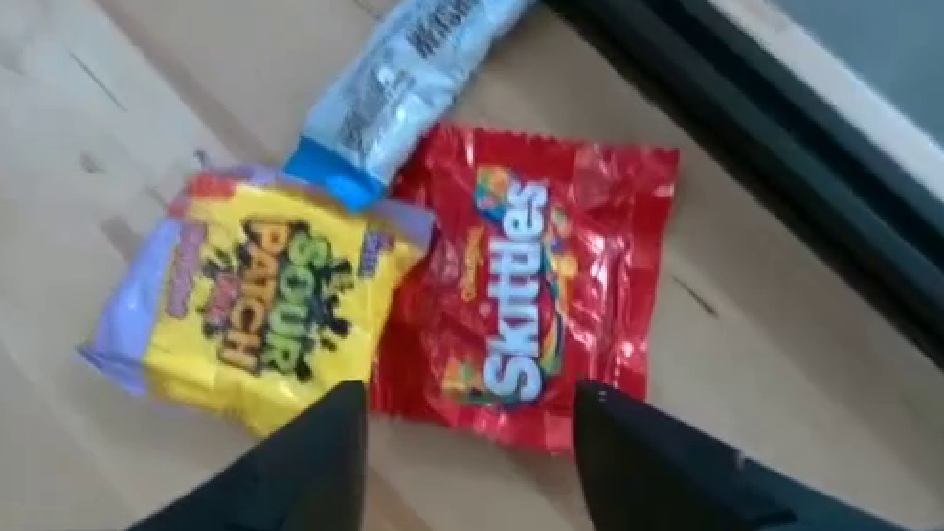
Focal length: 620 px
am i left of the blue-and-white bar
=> Nope
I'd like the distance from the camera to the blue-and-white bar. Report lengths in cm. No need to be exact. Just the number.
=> 16
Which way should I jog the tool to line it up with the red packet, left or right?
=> right
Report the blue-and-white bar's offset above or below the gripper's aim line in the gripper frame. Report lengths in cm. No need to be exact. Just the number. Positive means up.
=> 6
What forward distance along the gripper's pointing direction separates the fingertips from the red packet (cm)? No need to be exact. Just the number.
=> 5
